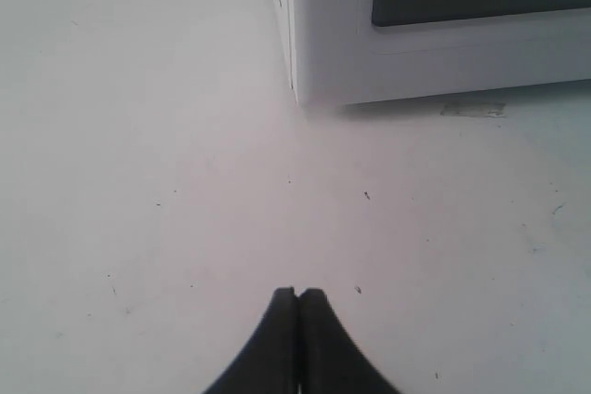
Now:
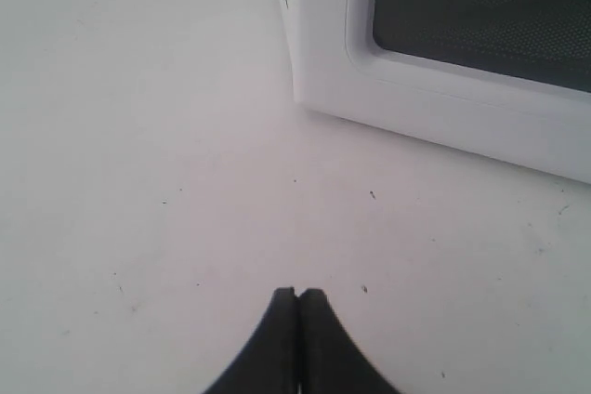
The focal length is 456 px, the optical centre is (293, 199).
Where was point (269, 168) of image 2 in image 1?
[263, 169]
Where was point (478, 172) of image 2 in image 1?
[472, 171]
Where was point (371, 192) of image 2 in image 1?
[365, 193]
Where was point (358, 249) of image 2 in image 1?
[353, 250]
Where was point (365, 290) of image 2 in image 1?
[359, 291]
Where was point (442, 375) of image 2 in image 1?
[437, 376]
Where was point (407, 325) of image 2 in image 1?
[402, 326]
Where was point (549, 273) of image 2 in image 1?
[544, 272]
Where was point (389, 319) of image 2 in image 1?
[384, 319]
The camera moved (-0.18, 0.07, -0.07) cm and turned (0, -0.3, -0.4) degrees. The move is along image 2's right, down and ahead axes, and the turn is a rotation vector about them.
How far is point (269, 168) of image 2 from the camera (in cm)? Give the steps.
Same point in image 1: (263, 169)
Lens distortion: small
Without the rotation = (263, 169) rotated by (0, 0.3, 0.4) degrees = (266, 169)
Shift in x = 266 - 269 = -3 px, too small to triangulate
Estimated depth ≈ 32.9 cm
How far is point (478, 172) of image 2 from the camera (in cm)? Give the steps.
Same point in image 1: (472, 171)
Lens distortion: small
Without the rotation = (472, 171) rotated by (0, 0.3, 0.4) degrees = (475, 172)
Shift in x = 475 - 478 = -3 px, too small to triangulate
Estimated depth ≈ 31.3 cm
